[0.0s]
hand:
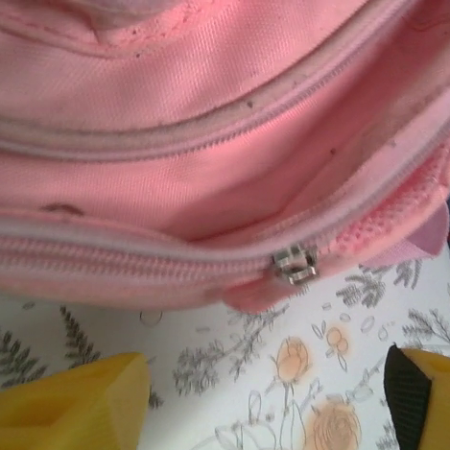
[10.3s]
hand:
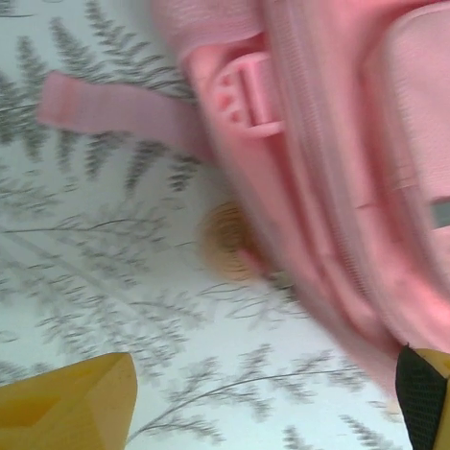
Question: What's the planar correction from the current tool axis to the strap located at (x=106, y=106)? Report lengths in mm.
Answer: left by 78 millimetres; up by 48 millimetres

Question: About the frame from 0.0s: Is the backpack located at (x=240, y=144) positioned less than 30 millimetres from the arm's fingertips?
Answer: no

